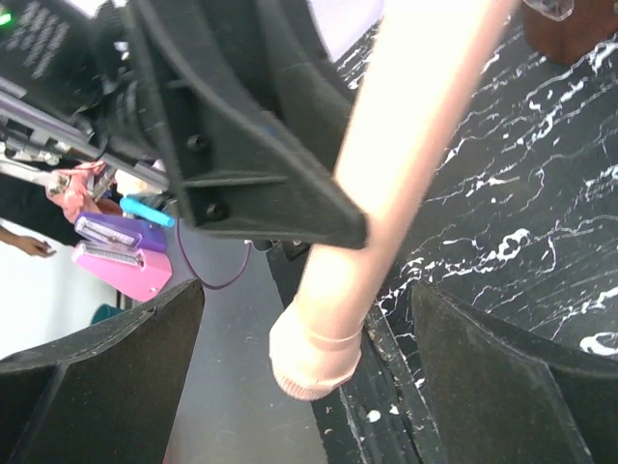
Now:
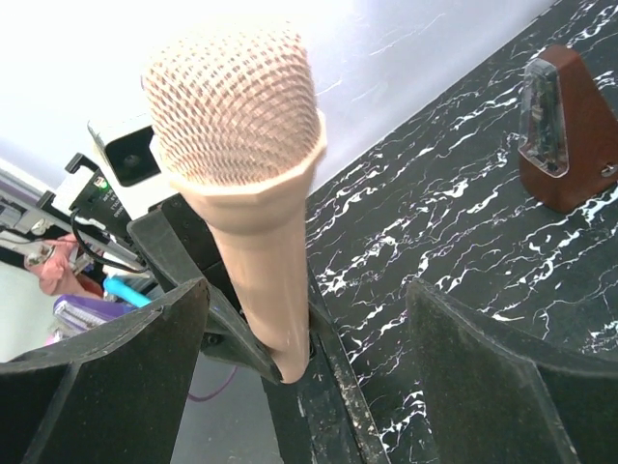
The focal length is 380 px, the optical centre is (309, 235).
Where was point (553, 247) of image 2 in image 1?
[554, 102]
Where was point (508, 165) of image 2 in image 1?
[512, 22]
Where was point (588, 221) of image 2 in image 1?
[595, 69]
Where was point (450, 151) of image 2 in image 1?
hidden
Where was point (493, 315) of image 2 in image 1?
[489, 180]
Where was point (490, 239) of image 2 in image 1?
[488, 105]
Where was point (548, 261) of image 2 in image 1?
[548, 117]
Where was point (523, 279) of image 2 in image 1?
[521, 140]
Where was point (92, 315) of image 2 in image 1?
[111, 230]
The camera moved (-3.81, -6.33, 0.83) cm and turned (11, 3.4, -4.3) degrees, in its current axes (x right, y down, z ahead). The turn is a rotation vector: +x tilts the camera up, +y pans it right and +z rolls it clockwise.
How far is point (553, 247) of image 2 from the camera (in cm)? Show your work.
In image 1: (554, 102)
Lens distortion: small
Corrected for the turn = (554, 102) rotated by (-11, -3.4, 4.3) degrees = (520, 199)
Parallax in y = 199 - 247 = -48 px
Pixels from centre = 199 - 235 = -36 px
Depth = (focal length · move down - pixels from centre · move ahead) / parallax = (380 · (-6.33) - (-36) · 0.83) / (-48) = (-2405.4 - (-29.88)) / (-48) = -2375.52 / (-48) = 49.5 cm
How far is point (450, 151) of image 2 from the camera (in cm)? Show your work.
In image 1: hidden, so can't triangulate
Estimated depth ≈ 67.6 cm
